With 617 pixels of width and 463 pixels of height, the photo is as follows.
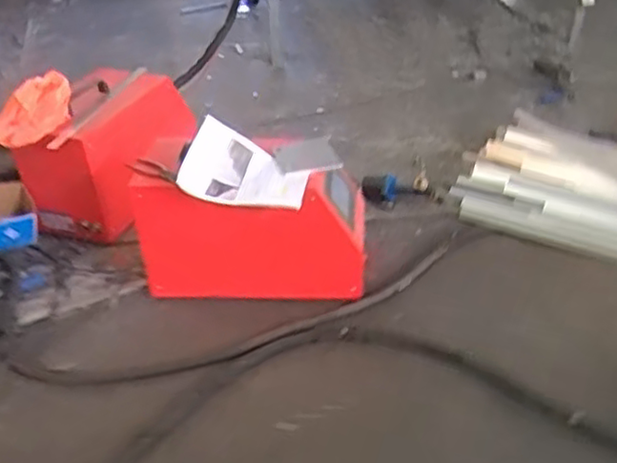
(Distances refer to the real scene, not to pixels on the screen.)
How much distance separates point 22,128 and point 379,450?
46.95 inches

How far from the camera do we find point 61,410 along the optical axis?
61.15 inches

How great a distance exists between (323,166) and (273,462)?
0.665m

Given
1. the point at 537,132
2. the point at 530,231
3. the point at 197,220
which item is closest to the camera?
the point at 197,220

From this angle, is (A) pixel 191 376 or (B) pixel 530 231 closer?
(A) pixel 191 376

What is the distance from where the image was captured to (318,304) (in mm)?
1694

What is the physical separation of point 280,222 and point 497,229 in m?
0.735

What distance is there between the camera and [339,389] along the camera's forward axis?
4.916 feet

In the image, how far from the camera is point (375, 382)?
59.15 inches

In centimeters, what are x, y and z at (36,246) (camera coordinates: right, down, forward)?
(-75.4, 4.2, 196.3)

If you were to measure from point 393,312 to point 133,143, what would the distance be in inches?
32.47

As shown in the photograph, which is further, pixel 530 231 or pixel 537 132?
pixel 537 132

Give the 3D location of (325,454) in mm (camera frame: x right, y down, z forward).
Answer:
(37, 460, 1389)

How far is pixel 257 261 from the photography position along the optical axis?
1.632 m

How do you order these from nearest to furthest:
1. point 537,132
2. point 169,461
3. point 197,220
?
1. point 169,461
2. point 197,220
3. point 537,132

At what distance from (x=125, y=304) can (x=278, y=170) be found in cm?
55.1

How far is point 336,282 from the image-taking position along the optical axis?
1662mm

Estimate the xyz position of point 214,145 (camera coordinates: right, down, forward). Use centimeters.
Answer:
(-21.7, -20.0, 158.0)

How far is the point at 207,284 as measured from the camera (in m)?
1.710

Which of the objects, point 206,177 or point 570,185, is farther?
point 570,185

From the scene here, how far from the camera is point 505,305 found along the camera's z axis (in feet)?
5.675

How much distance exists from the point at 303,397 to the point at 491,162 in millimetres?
1065

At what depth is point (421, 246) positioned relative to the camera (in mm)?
1910
